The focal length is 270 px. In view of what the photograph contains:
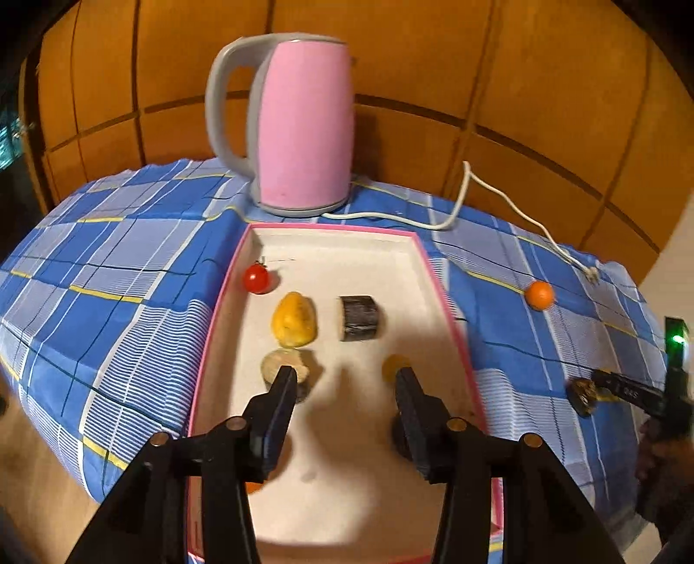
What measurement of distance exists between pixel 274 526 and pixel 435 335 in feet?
0.649

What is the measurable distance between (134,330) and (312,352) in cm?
17.4

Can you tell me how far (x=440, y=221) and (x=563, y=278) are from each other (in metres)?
0.259

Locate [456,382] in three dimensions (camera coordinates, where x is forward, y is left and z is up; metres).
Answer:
(0.188, -0.086, -0.062)

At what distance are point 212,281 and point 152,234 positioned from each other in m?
0.186

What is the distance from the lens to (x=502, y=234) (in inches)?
15.86

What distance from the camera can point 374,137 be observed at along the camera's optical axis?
1.355 ft

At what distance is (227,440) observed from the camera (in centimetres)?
6.8

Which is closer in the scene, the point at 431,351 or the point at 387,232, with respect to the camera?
the point at 431,351

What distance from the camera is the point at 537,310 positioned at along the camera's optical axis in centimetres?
28.6

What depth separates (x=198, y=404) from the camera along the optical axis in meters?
0.139

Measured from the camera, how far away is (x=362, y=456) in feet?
0.509

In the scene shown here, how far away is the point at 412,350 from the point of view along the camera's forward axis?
0.217 meters

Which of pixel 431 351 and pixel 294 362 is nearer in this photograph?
pixel 294 362

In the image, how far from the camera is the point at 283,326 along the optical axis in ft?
0.641

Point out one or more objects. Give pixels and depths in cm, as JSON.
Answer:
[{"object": "pink-rimmed tray", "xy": [447, 303], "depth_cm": 22.2}]

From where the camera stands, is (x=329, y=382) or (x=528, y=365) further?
(x=528, y=365)

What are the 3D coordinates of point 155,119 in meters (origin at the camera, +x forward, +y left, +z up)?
(0.402, 0.455, 0.441)
